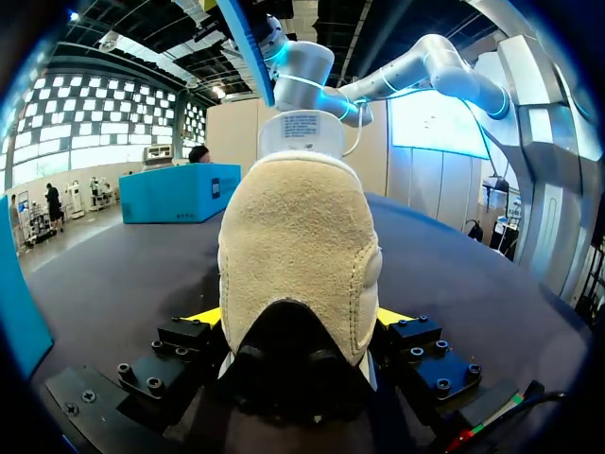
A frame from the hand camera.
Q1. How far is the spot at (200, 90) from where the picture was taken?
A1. 469.5 centimetres.

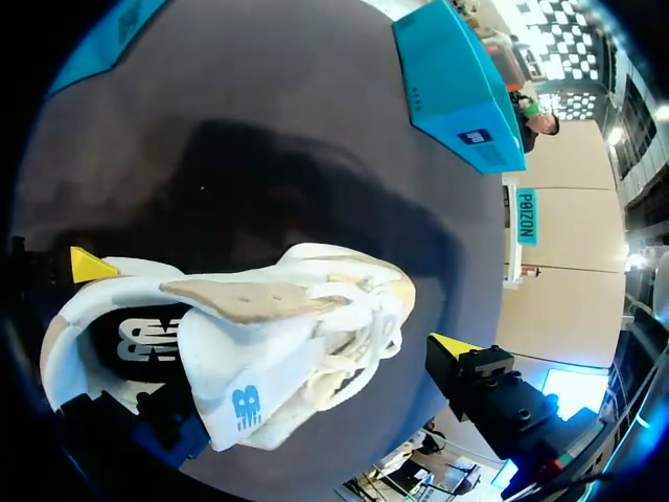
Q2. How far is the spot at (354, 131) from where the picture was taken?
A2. 22.3 centimetres.

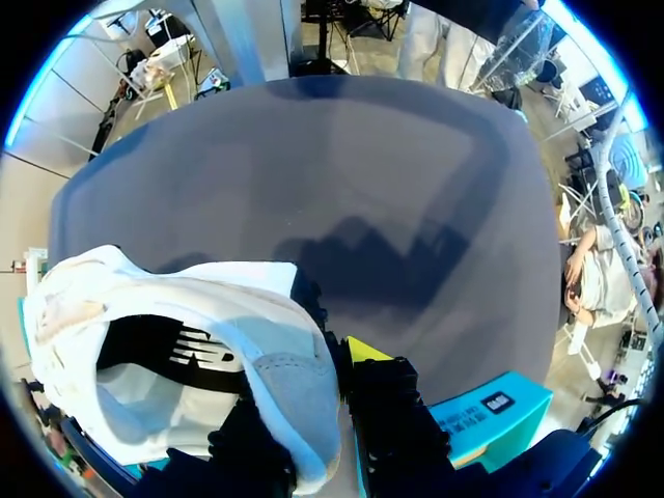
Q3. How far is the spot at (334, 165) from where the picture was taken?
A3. 31.2 centimetres.

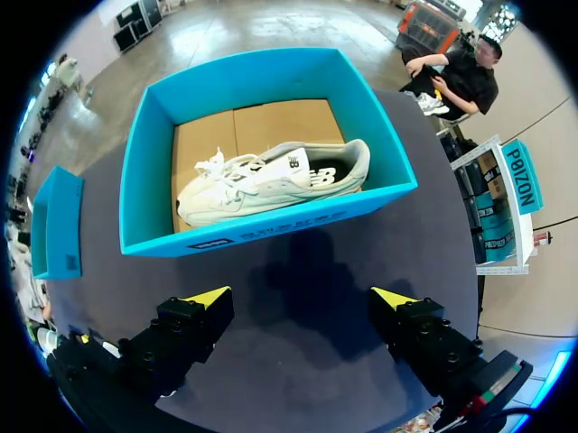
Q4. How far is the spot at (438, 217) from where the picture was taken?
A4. 35.3 centimetres.

